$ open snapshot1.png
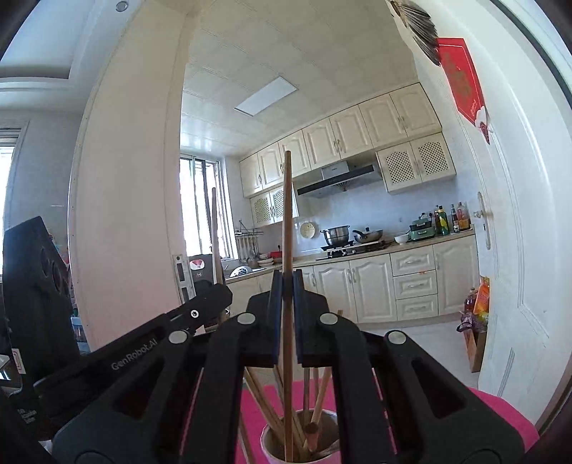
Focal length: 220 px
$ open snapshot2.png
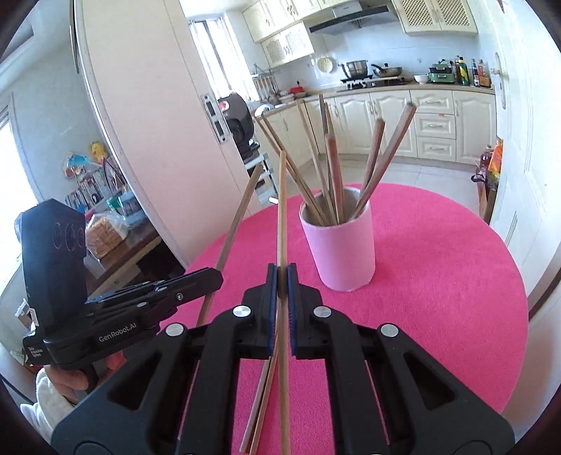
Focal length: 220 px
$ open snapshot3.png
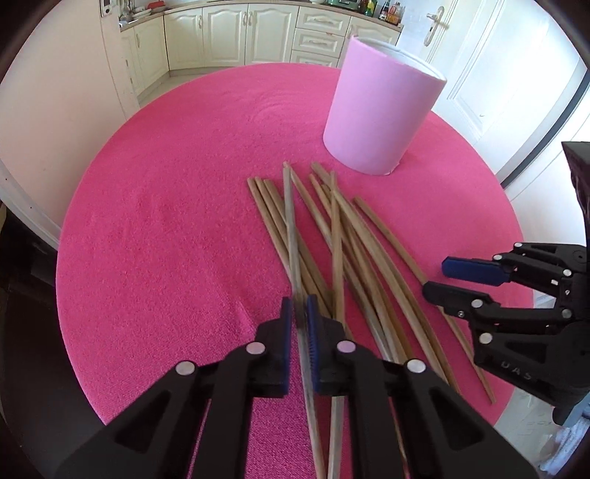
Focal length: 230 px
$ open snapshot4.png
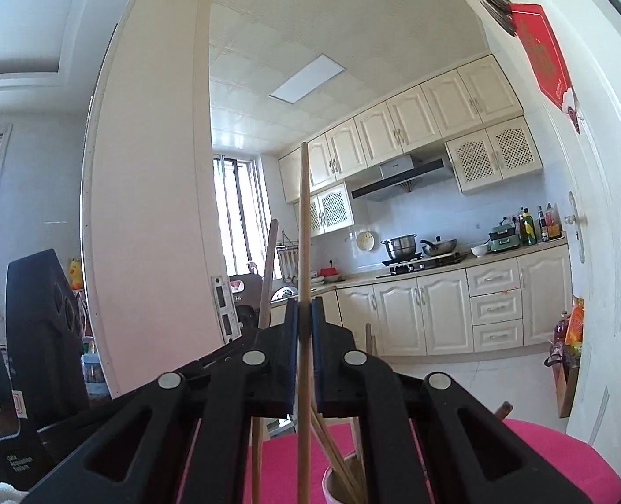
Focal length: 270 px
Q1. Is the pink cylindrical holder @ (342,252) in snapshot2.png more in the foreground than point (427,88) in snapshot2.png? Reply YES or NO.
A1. YES

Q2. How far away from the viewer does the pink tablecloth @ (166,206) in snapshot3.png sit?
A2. 156 mm

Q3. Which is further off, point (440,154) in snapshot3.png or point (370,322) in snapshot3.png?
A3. point (440,154) in snapshot3.png

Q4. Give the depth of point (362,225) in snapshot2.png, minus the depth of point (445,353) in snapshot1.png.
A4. -845 mm

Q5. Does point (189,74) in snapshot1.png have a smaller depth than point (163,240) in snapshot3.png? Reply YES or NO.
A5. NO

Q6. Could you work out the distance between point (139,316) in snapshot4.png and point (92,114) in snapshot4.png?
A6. 408 mm

